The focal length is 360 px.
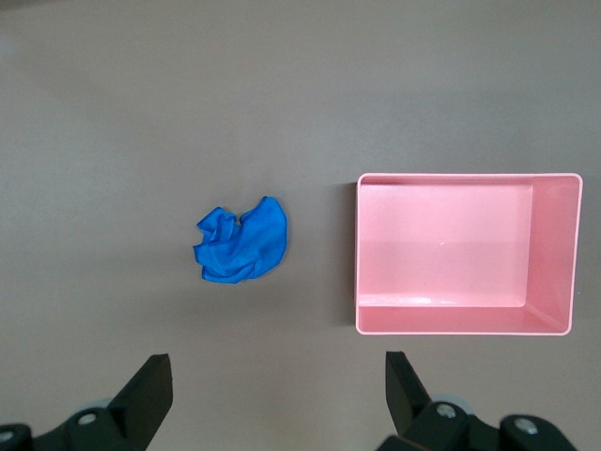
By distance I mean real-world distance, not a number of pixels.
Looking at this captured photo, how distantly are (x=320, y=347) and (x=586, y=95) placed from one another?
0.618m

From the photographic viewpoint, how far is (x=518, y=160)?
23.93 inches

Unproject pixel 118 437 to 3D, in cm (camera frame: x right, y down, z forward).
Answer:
(-4.7, 5.4, 9.2)

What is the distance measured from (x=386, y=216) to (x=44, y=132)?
0.612 meters

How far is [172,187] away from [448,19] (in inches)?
21.24

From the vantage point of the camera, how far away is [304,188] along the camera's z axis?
0.627 metres

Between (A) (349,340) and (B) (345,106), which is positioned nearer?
(B) (345,106)

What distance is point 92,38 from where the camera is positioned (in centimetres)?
60.8

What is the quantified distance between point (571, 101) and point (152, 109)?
70.1cm

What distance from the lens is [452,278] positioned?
24.88 inches

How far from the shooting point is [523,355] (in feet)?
2.119

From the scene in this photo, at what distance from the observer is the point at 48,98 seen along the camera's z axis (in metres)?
0.622

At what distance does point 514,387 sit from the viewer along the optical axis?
0.653m

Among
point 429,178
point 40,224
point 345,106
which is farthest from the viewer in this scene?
point 40,224

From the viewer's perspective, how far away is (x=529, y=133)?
60.3cm

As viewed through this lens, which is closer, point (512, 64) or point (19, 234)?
point (512, 64)

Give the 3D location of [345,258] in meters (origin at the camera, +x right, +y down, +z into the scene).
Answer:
(0.074, 0.056, 0.637)
